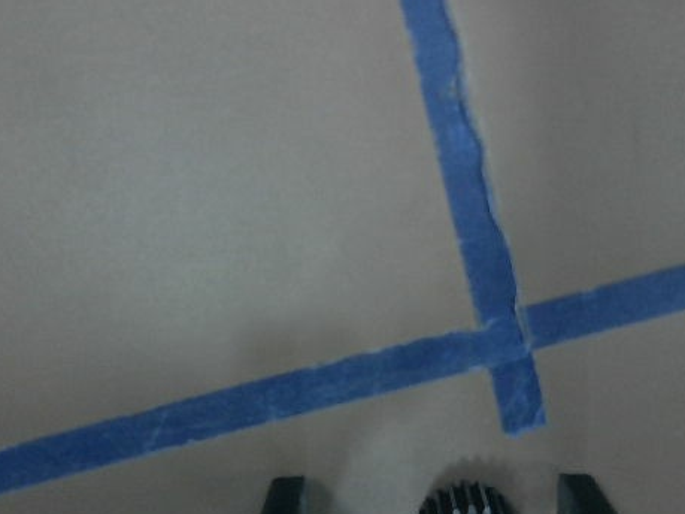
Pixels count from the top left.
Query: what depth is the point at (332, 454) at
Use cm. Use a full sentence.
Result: Measured from the camera, the point at (332, 454) is 15.1cm away.
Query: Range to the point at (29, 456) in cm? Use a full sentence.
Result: By my estimate, the point at (29, 456) is 15.2cm from the camera.
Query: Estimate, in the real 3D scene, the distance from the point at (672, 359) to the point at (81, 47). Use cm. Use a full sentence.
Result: The actual distance between the point at (672, 359) and the point at (81, 47) is close to 13.7cm.
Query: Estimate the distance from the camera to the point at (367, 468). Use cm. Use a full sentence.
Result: The estimated depth of the point at (367, 468) from the camera is 15.2cm.
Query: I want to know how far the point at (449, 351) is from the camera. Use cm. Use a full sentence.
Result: The distance between the camera and the point at (449, 351) comes out to 14.6cm.
